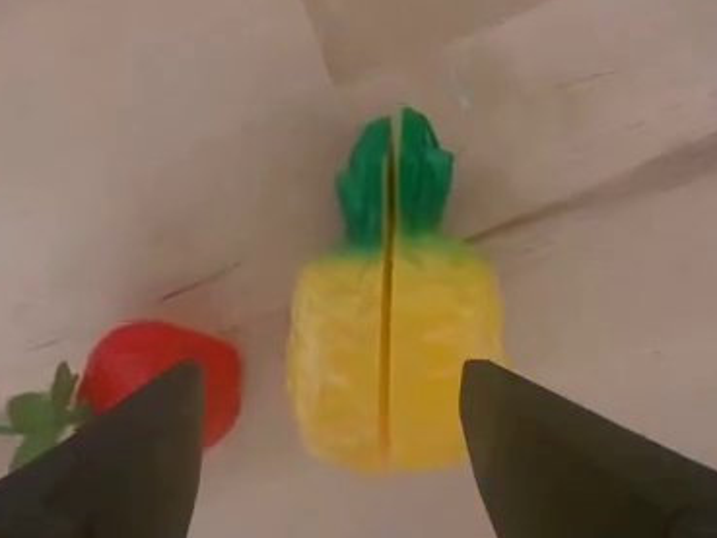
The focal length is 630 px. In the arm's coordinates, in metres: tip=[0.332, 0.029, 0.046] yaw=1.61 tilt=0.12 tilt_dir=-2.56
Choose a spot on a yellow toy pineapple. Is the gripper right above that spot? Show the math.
Yellow toy pineapple: pixel (391, 338)
Going straight down, the gripper lands at: (339, 335)
Gap right in the image: about 0.010 m
Gap up in the image: about 0.000 m
Image right, in the arm's axes = (cos(yaw), sin(yaw)) = (cos(1.61), sin(1.61)) = (-0.039, 0.999)
Image up, in the arm's axes = (-sin(yaw), cos(yaw)) = (-0.999, -0.039)
Move = gap right * image right + gap up * image up = 0.010 * (-0.039, 0.999) + 0.000 * (-0.999, -0.039) = (0.000, 0.010) m
Target = tip + move = (0.332, 0.029) + (0.000, 0.010) = (0.332, 0.039) m
Length of the move = sqrt(0.000^2 + 0.010^2) = 0.010 m
Lined up (within 0.02 m)? 0.010 < 0.02, so yes
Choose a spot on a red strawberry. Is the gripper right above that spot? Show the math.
Red strawberry: pixel (140, 350)
Going straight down, the gripper lands at: (339, 335)
Gap right in the image: about -0.045 m
Gap up in the image: about -0.010 m
Image right, in the arm's axes = (cos(yaw), sin(yaw)) = (cos(1.61), sin(1.61)) = (-0.039, 0.999)
Image up, in the arm's axes = (-sin(yaw), cos(yaw)) = (-0.999, -0.039)
Move = gap right * image right + gap up * image up = -0.045 * (-0.039, 0.999) + (-0.010) * (-0.999, -0.039) = (0.012, -0.045) m
Target = tip + move = (0.332, 0.029) + (0.012, -0.045) = (0.344, -0.016) m
Length of the move = sqrt(0.012^2 + (-0.045)^2) = 0.047 m
Lined up (within 0.02 m)? 0.047 >= 0.02, so no
